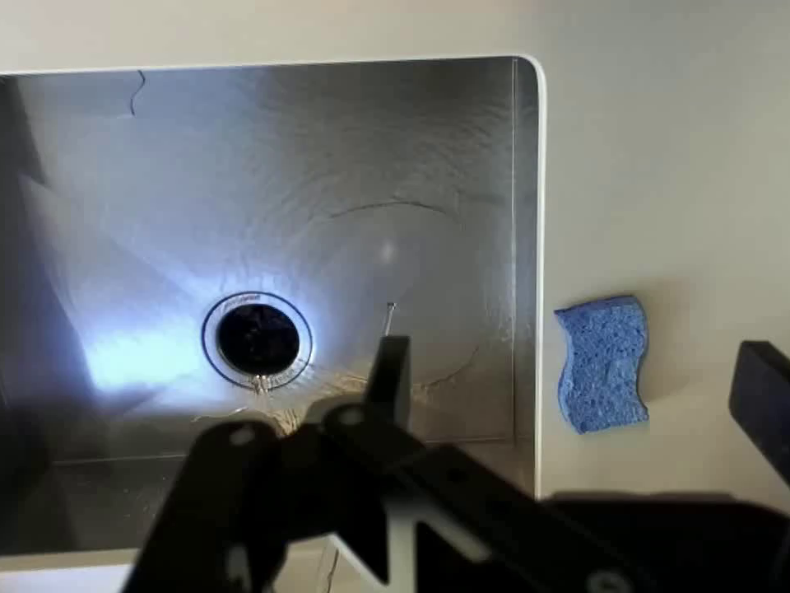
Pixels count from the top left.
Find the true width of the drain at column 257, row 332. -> 11.6 cm
